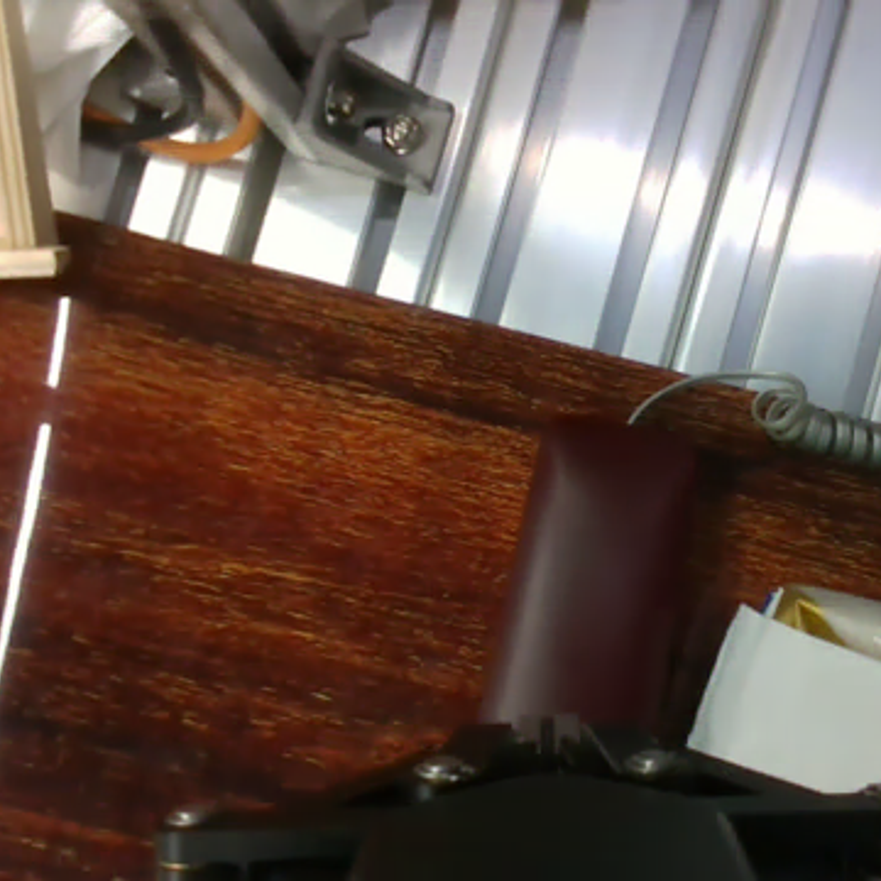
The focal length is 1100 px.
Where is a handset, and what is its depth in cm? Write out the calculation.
Pixel: (598, 588)
Edges: (515, 562), (687, 599)
Size in the image = √((687 − 515)² + (599 − 562)²) = 176 px
True size ≈ 5.0 cm
Depth = focal length × true size ÷ size in the image = 1100 × 5.0 ÷ 176 = 31.2 cm
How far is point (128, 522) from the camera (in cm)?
33.4
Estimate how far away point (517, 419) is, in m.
0.337
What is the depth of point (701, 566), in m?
0.334
